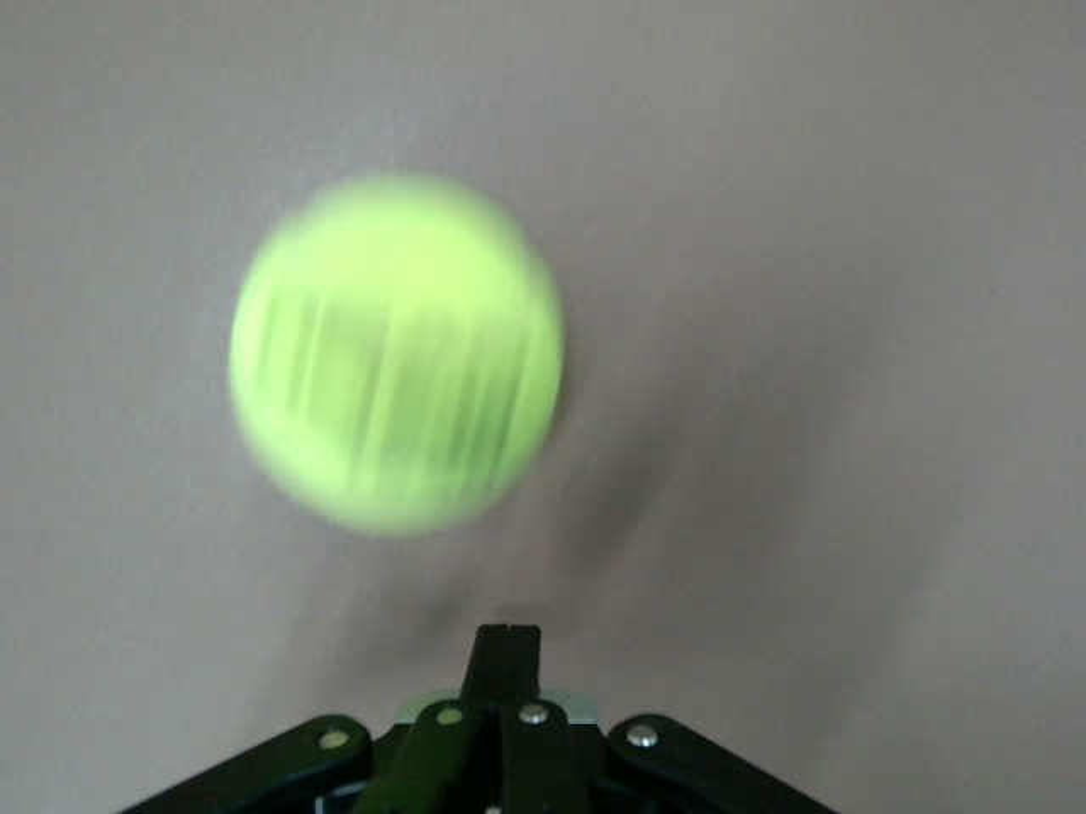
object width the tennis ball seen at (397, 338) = 8.2 centimeters
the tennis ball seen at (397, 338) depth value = 15.4 centimeters
